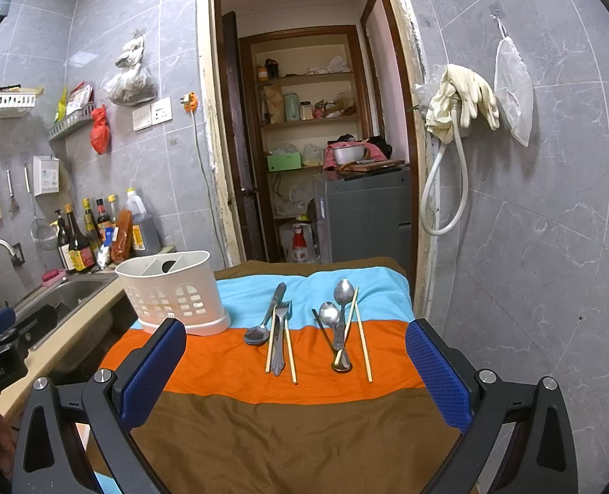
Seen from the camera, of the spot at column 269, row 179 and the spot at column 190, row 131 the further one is the spot at column 269, row 179.
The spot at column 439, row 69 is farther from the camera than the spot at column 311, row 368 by 24.8 cm.
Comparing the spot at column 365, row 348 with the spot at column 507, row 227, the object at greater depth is the spot at column 507, row 227.
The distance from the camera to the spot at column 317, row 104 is 189.1 cm.
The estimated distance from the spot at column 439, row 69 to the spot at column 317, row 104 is 148.8 cm.
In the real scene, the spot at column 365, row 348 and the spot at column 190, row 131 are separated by 82.1 cm, point to point.
